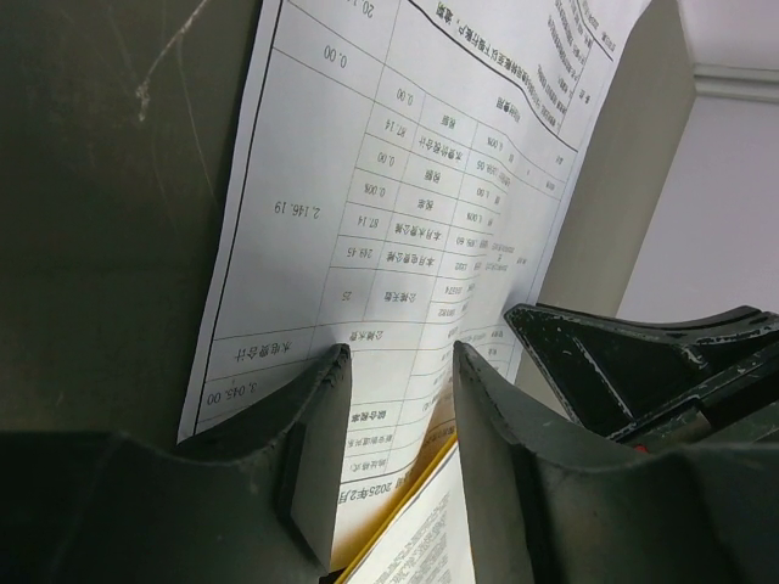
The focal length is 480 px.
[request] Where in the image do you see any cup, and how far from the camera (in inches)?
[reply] Not found.
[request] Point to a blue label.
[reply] Blue label not visible.
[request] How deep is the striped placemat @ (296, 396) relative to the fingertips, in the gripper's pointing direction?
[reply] No striped placemat in view.
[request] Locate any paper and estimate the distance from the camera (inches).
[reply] (414, 183), 5.9 in
